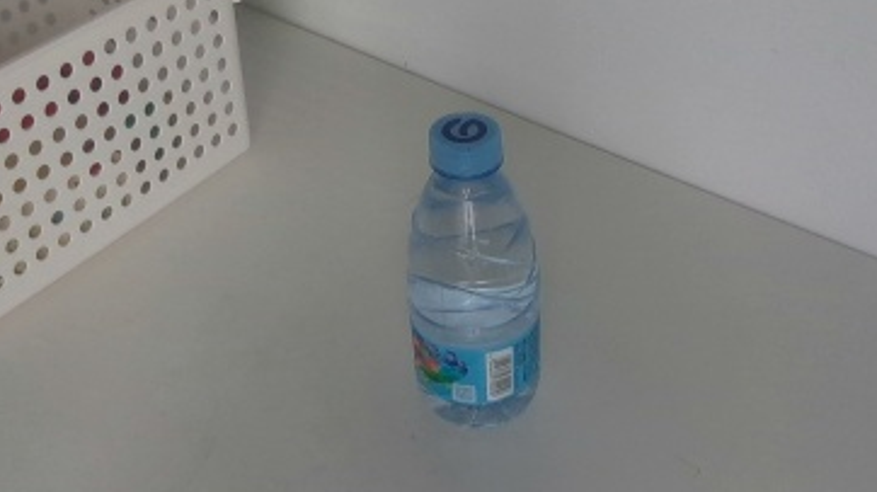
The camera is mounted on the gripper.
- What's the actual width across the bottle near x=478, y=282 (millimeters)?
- It measures about 59 mm.
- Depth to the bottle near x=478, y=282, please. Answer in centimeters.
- Approximately 48.1 cm.
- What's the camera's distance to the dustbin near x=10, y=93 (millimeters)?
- Depth: 555 mm.
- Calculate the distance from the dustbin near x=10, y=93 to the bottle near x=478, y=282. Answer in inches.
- 10.5 in or so.
